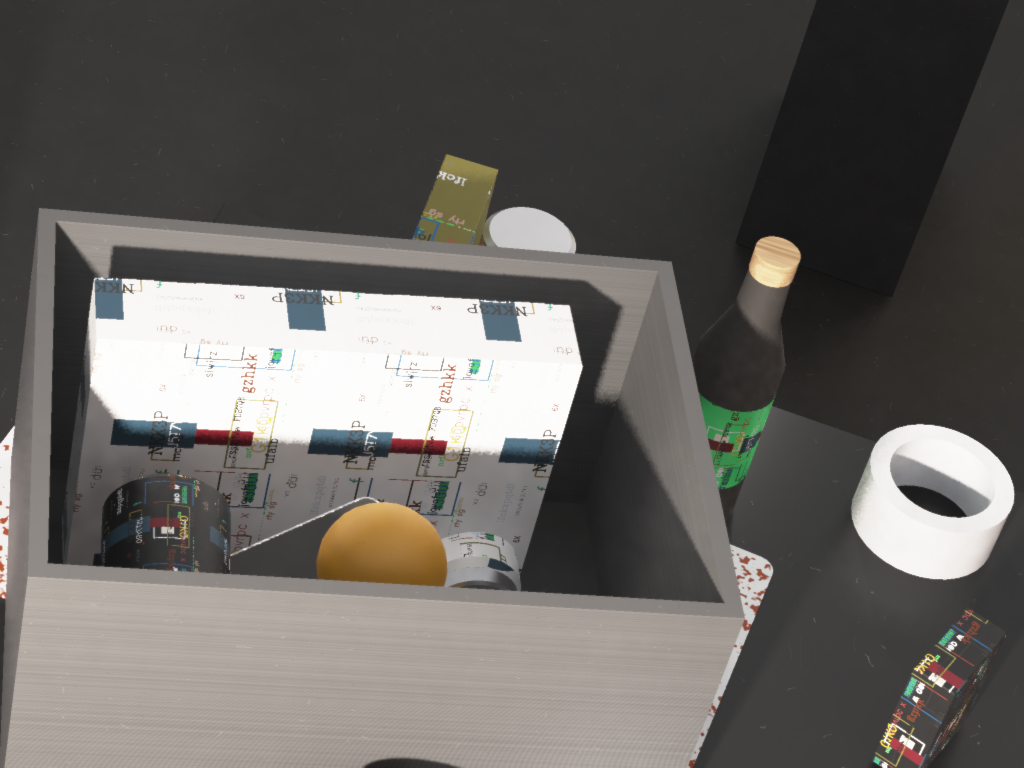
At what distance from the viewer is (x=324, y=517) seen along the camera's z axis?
174.5 centimetres

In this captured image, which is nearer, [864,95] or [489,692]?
[489,692]

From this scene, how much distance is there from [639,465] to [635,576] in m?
0.071

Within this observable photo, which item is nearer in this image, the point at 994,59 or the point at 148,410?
the point at 148,410

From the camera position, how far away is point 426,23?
3.684 m

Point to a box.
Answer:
(320, 405)

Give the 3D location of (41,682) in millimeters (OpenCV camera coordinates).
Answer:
(-262, 166, 1575)

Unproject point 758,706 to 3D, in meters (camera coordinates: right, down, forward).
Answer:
(0.161, 0.211, 1.850)

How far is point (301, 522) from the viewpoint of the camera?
178.6 centimetres

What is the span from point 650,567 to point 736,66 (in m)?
2.070

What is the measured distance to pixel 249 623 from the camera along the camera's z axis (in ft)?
5.110

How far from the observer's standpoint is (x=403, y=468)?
176.4cm

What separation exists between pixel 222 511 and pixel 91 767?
0.168 metres

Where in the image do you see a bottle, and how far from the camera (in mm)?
(744, 365), 1857 mm

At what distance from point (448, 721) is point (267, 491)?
0.214 m

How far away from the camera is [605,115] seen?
3619 mm

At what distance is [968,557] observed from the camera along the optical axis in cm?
196.0

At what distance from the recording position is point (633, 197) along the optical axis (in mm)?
3511

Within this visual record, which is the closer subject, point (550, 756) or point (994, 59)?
point (550, 756)
